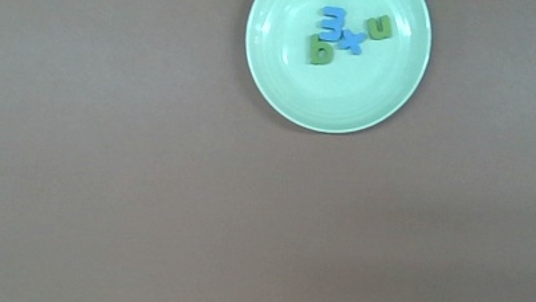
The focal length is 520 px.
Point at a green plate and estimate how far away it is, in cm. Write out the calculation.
Pixel: (341, 99)
Edges: (245, 38), (430, 38)
Size in the image = 430 - 245 = 185 px
True size ≈ 20.1 cm
Depth = focal length · true size / size in the image = 520 · 20.1 / 185 = 56.5 cm
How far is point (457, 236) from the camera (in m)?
0.615
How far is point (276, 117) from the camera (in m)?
0.604
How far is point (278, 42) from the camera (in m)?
0.585
